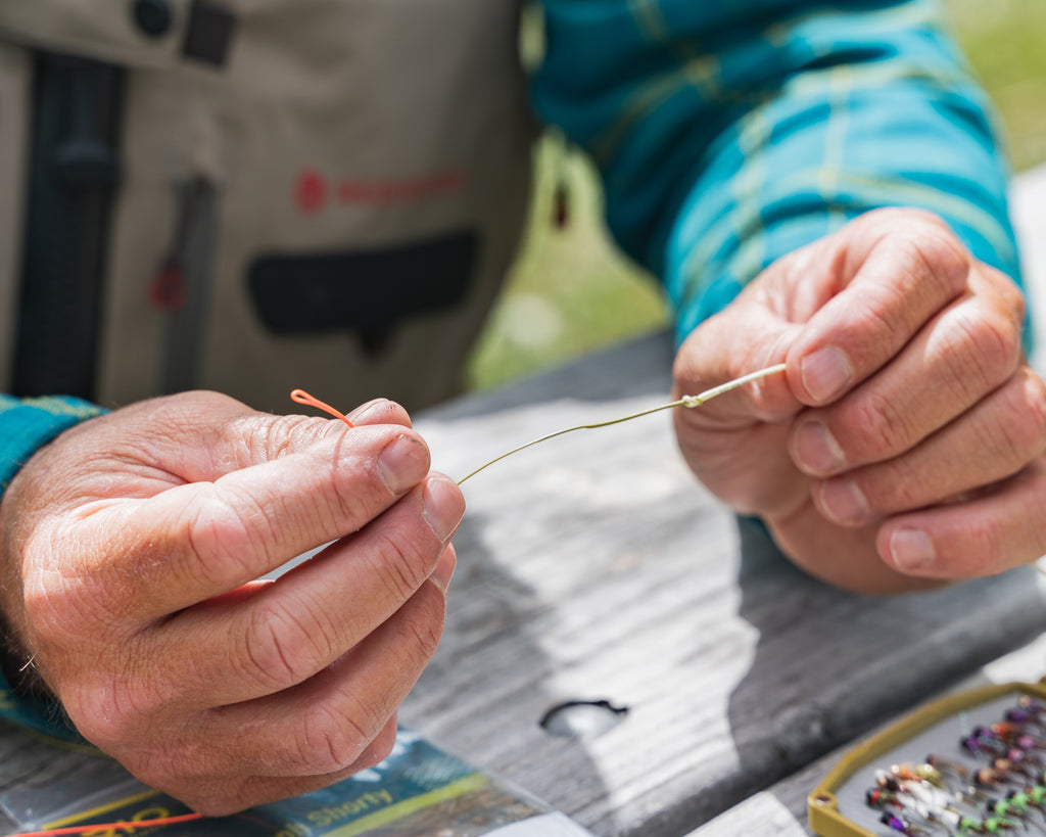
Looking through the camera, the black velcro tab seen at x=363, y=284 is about 53.7 centimeters away.
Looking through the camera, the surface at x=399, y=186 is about 53.2 centimeters away.
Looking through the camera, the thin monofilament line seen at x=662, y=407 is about 31.1 centimeters away.
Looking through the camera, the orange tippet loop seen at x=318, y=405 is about 28.1 centimeters away.
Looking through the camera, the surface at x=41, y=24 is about 43.7 centimeters away.
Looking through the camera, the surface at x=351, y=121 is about 51.0 centimeters away.
